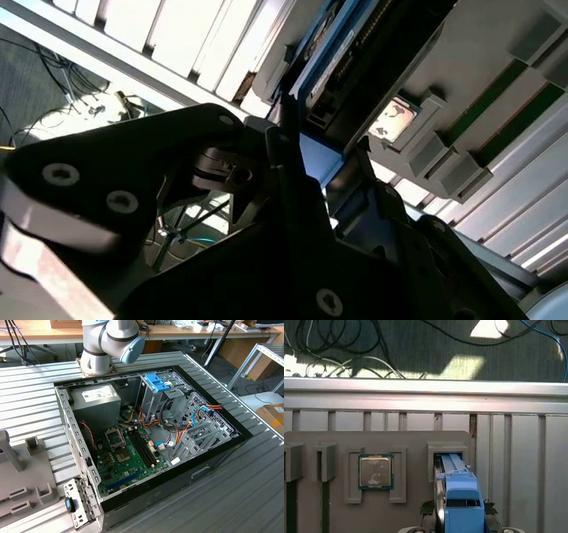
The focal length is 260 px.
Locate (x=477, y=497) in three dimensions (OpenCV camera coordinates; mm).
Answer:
(27, 37, 134)

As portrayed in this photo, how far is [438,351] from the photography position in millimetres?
1096

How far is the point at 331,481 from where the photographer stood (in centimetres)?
28.7

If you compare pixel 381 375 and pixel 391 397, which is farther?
pixel 381 375

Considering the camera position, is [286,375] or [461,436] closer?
[461,436]

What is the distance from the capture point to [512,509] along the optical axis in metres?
0.291

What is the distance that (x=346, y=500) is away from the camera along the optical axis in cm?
27.8

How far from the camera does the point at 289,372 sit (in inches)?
44.14

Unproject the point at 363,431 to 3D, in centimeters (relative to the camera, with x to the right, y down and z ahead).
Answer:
(-6.7, 0.5, 28.5)

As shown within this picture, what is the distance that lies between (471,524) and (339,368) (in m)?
1.100

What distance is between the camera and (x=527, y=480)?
0.290 m

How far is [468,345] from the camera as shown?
3.580ft

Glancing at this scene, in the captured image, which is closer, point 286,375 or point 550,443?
point 550,443

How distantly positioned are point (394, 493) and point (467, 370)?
90.0 centimetres

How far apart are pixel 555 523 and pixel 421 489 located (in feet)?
0.521

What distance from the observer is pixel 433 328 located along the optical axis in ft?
3.589

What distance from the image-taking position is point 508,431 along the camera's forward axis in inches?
11.39

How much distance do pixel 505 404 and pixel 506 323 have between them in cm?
93.7

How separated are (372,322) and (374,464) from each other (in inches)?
38.44

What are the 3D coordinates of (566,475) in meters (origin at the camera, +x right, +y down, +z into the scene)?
(0.162, 0.056, 0.288)

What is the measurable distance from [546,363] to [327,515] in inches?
42.46
